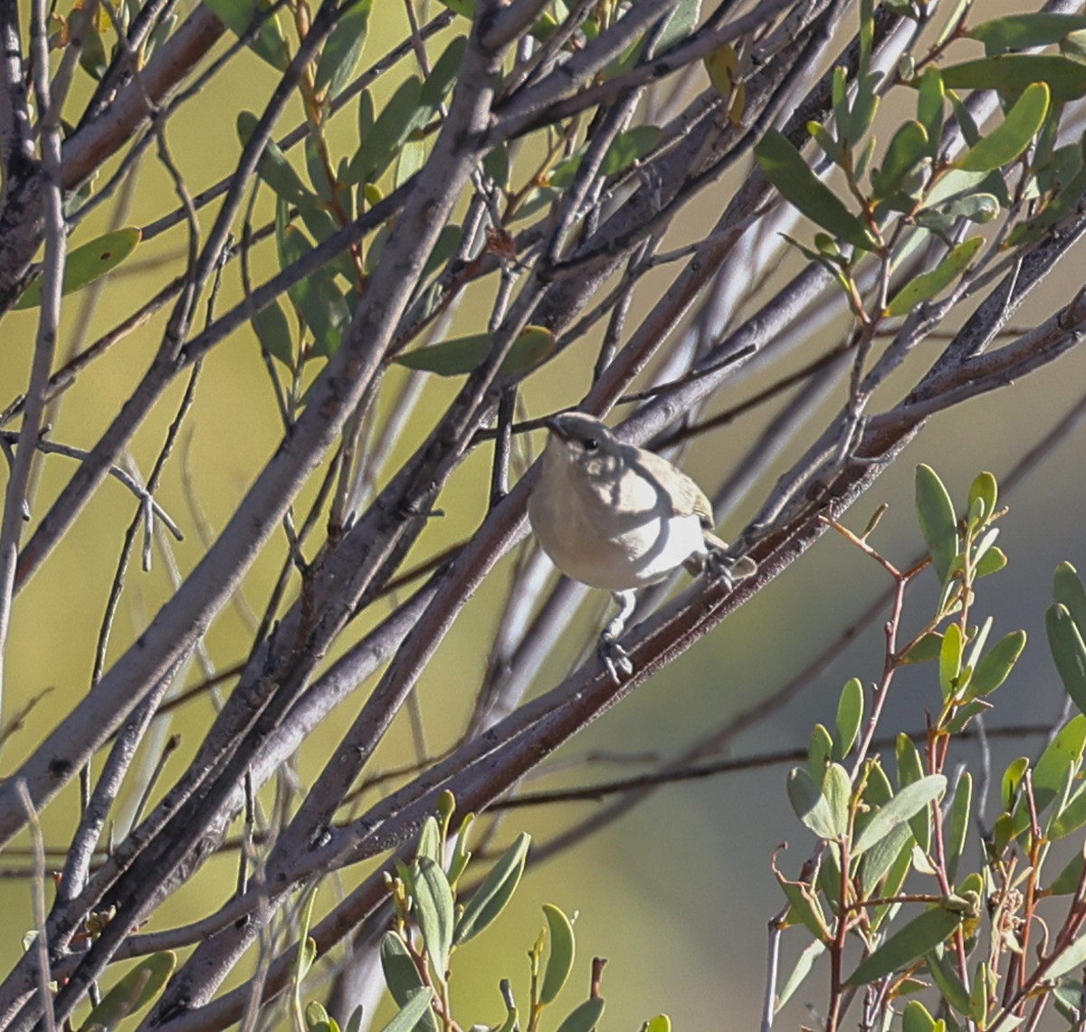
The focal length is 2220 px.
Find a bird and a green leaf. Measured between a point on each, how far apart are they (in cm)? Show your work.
Bird: pixel (621, 520), depth ≈ 73.3 cm
Green leaf: pixel (478, 351), depth ≈ 56.2 cm
Gap across the image ≈ 6.0 cm
Depth gap = 73.3 - 56.2 = 17.1 cm
Straight-line distance = √(gap across the image² + depth gap²) = √(6.0² + 17.1²) = 18.1 cm
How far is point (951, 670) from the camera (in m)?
0.555
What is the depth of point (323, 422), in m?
0.508
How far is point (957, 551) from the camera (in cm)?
57.7
